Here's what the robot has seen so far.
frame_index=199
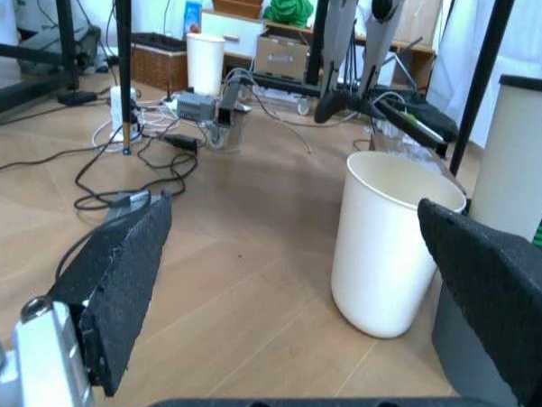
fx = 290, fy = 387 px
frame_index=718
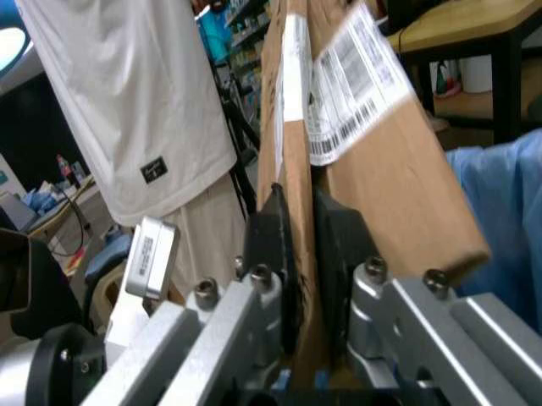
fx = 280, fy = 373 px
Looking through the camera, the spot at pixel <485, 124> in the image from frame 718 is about 5.7 feet away.
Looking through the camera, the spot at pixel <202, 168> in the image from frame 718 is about 2.2 feet away.
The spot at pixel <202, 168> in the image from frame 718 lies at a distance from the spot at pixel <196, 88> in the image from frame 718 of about 0.5 feet.
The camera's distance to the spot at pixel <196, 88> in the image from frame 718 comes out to 2.2 feet.
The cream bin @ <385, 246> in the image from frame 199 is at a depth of 1.7 feet.
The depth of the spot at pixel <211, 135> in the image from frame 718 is 2.3 feet.
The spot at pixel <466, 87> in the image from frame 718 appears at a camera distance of 7.3 feet.
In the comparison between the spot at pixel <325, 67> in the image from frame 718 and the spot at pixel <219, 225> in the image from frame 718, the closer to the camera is the spot at pixel <325, 67> in the image from frame 718.
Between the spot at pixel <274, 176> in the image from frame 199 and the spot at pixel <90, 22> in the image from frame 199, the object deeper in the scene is the spot at pixel <90, 22> in the image from frame 199.
